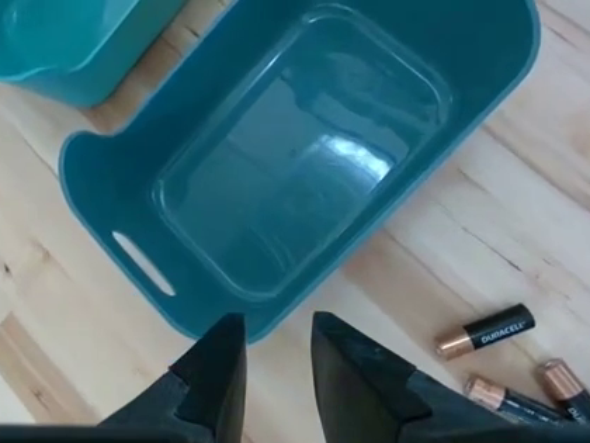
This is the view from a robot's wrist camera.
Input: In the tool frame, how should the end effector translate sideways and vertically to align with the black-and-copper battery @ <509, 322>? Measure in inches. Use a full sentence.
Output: The alignment correction needed for the black-and-copper battery @ <509, 322> in the gripper's frame is 5.2 in right and 2.3 in down.
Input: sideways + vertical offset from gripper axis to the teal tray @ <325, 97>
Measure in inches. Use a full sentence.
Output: To center the teal tray @ <325, 97> on the tool axis, the gripper moves 1.8 in right and 1.9 in up.
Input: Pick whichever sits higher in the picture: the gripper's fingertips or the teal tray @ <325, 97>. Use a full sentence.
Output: The teal tray @ <325, 97> is higher in the picture.
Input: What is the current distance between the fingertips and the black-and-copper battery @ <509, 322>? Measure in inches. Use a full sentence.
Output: Measured at the fingertips, my distance to the black-and-copper battery @ <509, 322> is 7.1 in.
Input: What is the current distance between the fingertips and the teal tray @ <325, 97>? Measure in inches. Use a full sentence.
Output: Measured at the fingertips, my distance to the teal tray @ <325, 97> is 8.1 in.
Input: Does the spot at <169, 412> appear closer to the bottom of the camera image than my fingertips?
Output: Yes.
